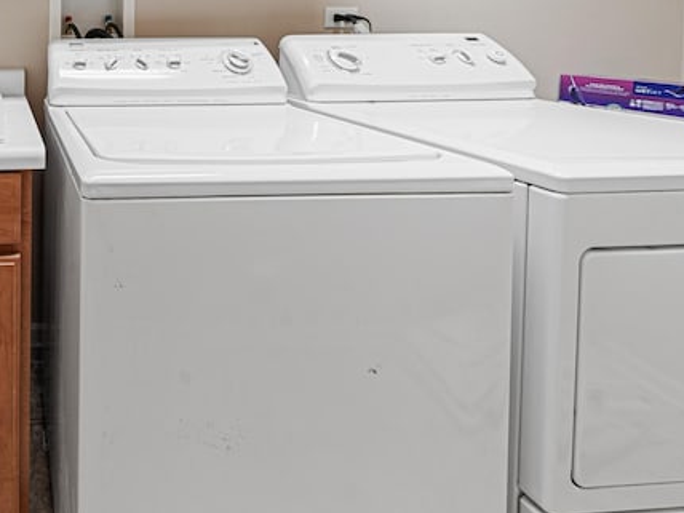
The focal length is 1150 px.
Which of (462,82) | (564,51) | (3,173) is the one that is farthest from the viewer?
(564,51)

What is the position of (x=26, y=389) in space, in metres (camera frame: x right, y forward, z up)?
(-0.55, 1.99, -0.23)

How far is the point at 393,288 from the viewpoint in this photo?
5.03 ft

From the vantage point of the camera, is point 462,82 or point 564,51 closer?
point 462,82

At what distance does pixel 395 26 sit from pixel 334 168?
159cm

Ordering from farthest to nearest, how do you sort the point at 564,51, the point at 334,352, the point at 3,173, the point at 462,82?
the point at 564,51 > the point at 462,82 > the point at 3,173 > the point at 334,352

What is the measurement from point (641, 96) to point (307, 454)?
1.48m

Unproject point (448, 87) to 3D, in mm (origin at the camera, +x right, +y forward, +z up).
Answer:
(248, 2694, 396)

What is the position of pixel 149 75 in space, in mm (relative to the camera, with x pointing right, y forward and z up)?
(-430, 2547, 403)

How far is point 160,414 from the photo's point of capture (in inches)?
58.7

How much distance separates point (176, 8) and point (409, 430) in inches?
64.9

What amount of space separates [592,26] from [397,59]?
772 millimetres

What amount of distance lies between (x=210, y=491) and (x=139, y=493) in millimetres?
92

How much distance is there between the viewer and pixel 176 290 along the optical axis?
1471 millimetres

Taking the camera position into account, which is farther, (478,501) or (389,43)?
(389,43)

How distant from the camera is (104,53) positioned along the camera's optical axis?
2569 mm

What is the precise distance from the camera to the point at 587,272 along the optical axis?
5.09ft

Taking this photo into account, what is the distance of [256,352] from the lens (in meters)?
1.50

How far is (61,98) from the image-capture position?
2.45 m

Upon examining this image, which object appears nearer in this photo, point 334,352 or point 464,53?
point 334,352

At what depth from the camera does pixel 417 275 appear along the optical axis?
1536mm

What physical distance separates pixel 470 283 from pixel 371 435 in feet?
0.80

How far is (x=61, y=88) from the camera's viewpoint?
2453mm
